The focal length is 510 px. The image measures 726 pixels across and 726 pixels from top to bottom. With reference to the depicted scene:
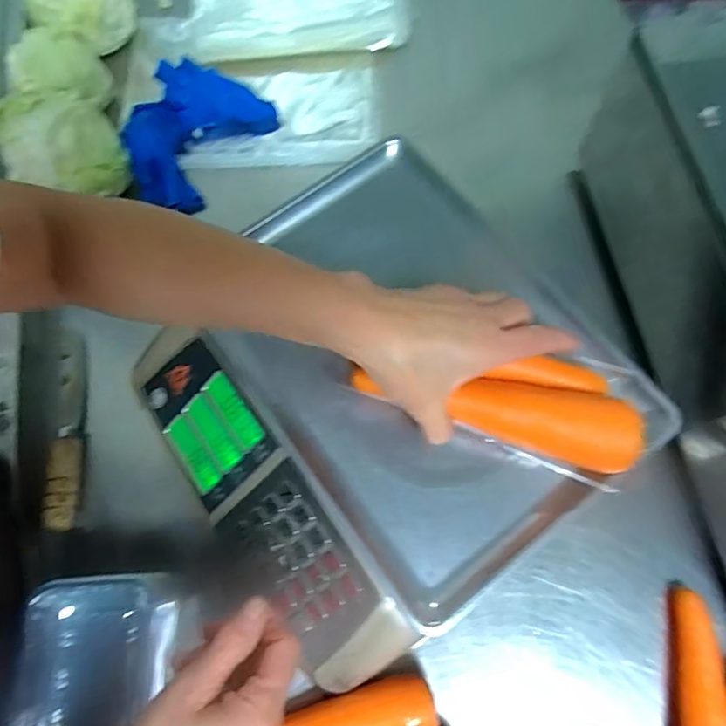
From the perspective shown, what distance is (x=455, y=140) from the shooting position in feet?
3.816

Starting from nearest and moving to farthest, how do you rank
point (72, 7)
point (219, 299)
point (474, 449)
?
point (219, 299) < point (474, 449) < point (72, 7)

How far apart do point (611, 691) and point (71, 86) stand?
30.20 inches

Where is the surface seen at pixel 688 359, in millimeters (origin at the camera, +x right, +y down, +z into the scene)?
(321, -3, 506)

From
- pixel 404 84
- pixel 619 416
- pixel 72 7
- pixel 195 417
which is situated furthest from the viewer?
pixel 404 84

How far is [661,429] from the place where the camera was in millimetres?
367

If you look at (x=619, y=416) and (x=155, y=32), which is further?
(x=155, y=32)

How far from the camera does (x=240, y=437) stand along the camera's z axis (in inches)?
17.38

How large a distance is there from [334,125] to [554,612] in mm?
578

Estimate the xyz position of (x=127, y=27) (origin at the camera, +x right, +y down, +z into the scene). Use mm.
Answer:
(-295, -420, 644)

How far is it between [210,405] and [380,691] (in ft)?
0.877

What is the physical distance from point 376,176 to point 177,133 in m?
0.276

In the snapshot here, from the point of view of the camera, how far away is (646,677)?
0.417 metres

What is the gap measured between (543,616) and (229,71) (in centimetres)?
69.9

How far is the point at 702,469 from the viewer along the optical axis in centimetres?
52.7

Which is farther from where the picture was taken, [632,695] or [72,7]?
[72,7]

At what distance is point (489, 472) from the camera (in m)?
0.376

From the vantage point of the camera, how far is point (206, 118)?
61.3 cm

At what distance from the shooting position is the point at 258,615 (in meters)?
0.304

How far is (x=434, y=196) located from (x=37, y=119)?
382mm

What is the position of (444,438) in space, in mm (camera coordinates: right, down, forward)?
(55, 50, 343)

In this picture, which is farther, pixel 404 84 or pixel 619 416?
pixel 404 84

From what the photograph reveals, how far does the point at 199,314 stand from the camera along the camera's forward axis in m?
0.323
